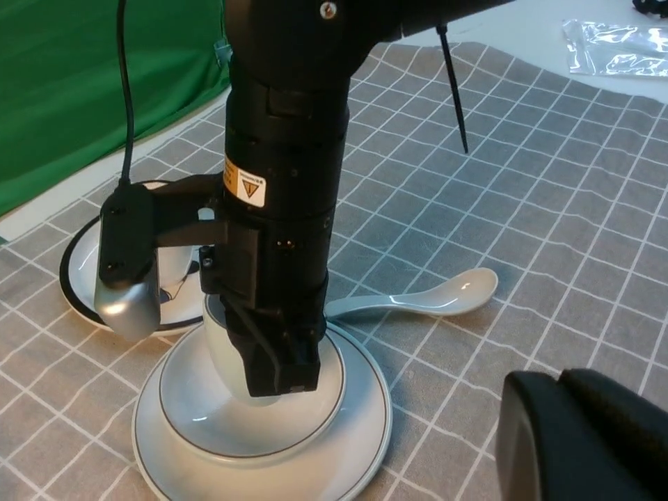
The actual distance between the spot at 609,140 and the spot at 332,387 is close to 50.3cm.
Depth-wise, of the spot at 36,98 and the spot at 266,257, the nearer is the spot at 266,257.
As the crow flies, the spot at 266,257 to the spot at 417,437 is 21.2cm.
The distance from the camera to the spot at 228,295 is 33.2cm.
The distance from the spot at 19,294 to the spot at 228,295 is 31.6cm.
